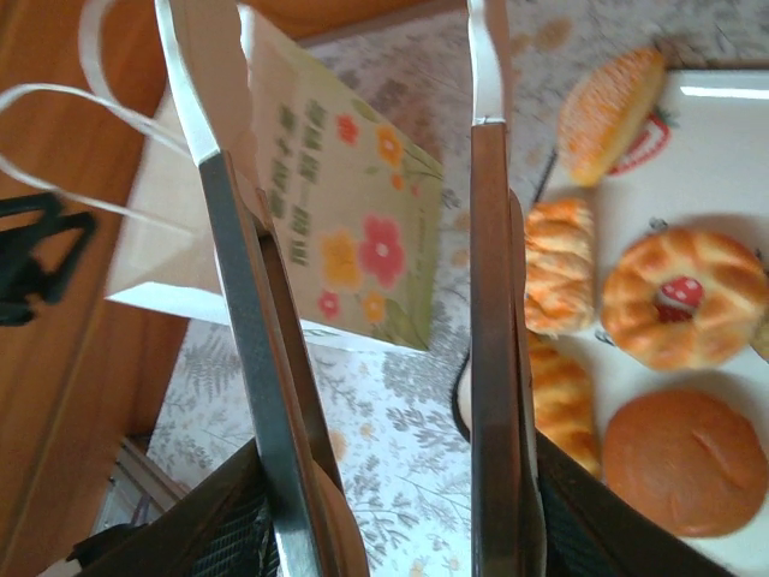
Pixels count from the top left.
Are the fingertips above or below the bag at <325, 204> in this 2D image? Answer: Below
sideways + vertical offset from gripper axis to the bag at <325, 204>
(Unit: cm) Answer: Left: 5.1 centimetres, down: 3.2 centimetres
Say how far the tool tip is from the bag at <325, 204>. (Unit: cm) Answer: Roughly 29.4 centimetres
